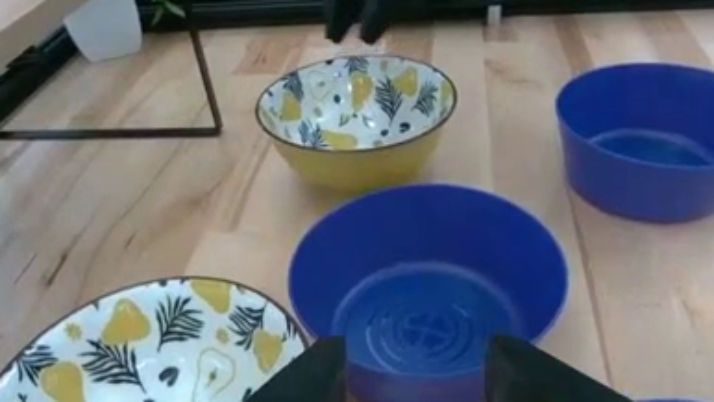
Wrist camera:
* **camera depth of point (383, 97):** 42 cm
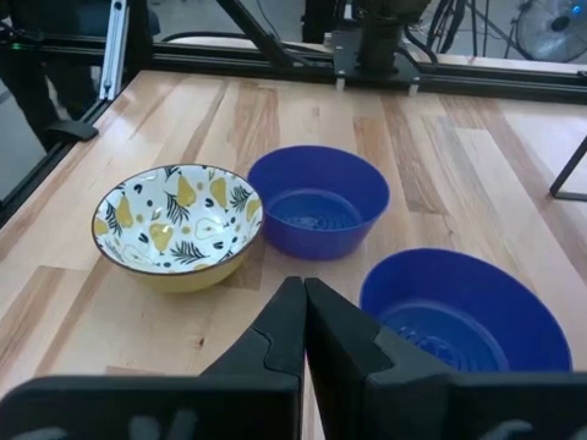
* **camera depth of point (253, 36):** 57 cm
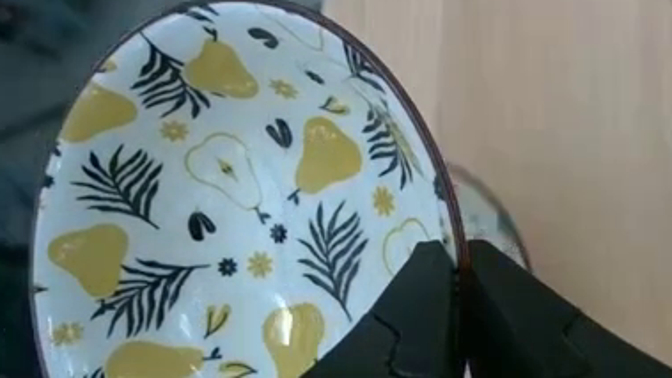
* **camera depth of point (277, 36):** 13 cm
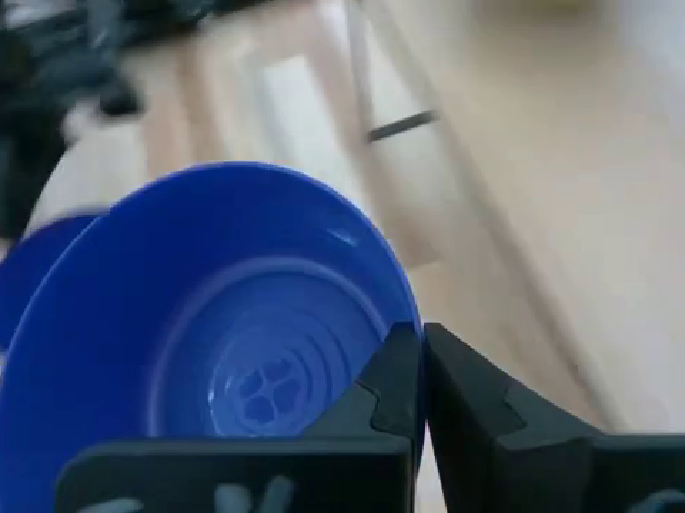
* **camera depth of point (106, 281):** 14 cm
